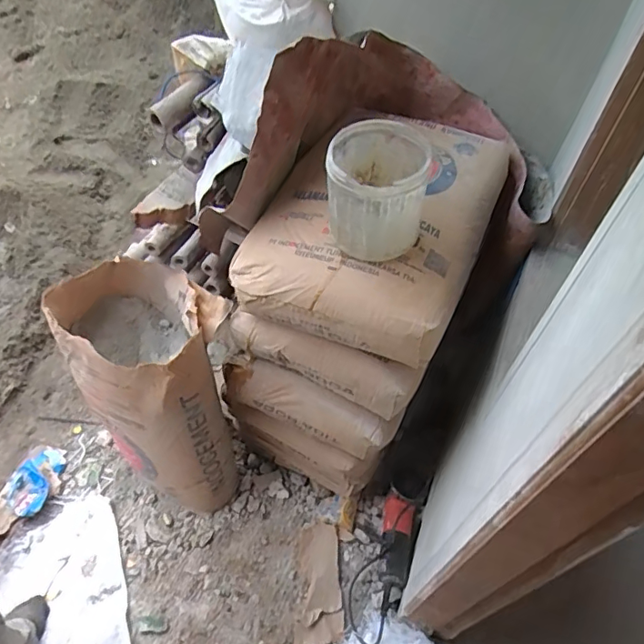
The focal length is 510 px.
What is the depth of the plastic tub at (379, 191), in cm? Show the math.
Endpoints: (379, 119), (379, 262)
True span ≈ 21.3 cm
Apparent span = 262 − 119 = 143 px
Distance from the camera = focal length × true span / apparent span = 510 × 21.3 / 143 = 76.0 cm
